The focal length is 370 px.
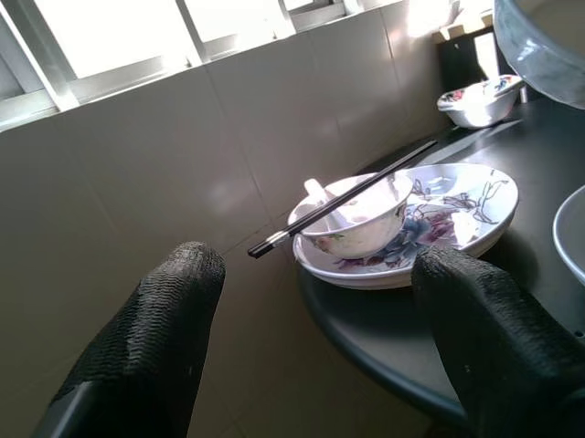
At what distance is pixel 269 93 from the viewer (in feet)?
1.750

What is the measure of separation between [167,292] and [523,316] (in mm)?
64

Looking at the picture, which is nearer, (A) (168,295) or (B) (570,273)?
(A) (168,295)

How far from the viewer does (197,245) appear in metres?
0.090

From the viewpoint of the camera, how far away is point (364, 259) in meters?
0.367

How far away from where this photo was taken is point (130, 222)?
423mm

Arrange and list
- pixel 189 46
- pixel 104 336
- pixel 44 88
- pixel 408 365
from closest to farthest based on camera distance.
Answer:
1. pixel 104 336
2. pixel 408 365
3. pixel 44 88
4. pixel 189 46

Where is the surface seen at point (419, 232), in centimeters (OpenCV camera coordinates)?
(12.4, 1.2, 37.0)

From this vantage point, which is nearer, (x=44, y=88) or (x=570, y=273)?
(x=570, y=273)

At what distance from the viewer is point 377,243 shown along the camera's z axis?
1.130 feet

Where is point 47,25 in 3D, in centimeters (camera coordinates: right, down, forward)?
(-28.7, -22.7, 42.9)

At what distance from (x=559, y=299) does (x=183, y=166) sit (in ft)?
1.305

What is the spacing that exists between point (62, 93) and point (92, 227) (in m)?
0.167

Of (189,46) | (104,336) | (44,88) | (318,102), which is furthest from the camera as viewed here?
(318,102)

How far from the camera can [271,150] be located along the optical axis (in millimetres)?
542

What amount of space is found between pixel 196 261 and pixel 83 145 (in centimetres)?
37.6

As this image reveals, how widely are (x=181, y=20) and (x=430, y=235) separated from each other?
0.427 meters

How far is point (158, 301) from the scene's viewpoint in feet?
0.223

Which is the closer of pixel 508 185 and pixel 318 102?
pixel 508 185

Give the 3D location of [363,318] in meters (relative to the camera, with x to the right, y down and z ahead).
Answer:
(0.056, 0.080, 0.302)

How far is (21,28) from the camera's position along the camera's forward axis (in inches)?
15.87

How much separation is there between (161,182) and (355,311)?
275 millimetres

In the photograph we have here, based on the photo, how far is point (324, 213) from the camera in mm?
361
